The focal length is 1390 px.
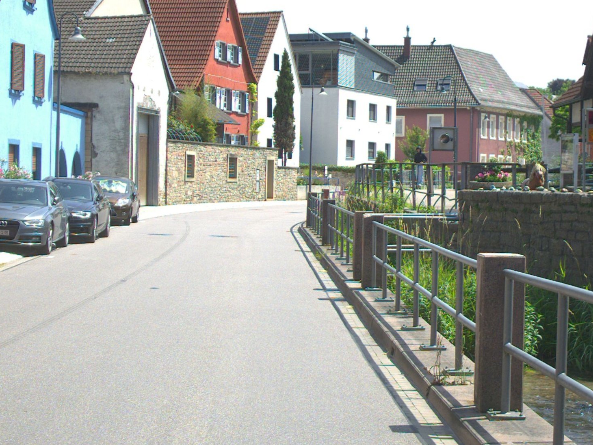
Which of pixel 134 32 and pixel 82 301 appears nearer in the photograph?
pixel 82 301

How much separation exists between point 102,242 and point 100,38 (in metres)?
27.9

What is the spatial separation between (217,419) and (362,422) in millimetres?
1051

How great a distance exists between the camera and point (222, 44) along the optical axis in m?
74.5

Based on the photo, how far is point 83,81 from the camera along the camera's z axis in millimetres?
57125

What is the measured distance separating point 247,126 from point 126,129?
21.5 metres

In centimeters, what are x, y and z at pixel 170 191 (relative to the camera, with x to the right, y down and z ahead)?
(-556, -135, 6160)

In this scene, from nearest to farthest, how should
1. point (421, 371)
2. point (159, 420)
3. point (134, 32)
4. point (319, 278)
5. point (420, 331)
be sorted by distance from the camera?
point (159, 420) < point (421, 371) < point (420, 331) < point (319, 278) < point (134, 32)

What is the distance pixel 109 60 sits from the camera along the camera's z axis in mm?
57363

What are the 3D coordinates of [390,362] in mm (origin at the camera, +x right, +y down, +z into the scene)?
(950, 1397, 14002)

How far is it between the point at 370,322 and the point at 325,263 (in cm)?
1123

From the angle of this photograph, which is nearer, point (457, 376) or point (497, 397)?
point (497, 397)

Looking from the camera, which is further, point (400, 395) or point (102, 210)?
point (102, 210)

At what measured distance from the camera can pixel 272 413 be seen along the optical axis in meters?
10.3

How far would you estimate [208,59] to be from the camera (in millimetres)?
74096

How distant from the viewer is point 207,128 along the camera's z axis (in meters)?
68.4

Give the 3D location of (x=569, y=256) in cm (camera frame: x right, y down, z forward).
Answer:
(369, 45, 1880)

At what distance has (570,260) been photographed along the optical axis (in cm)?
1874

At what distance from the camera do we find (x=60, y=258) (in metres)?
26.7

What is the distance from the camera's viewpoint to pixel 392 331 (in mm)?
15769

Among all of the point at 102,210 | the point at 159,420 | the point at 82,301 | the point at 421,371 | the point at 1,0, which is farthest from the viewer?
the point at 1,0

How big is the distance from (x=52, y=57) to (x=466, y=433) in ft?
127

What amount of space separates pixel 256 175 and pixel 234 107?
528cm
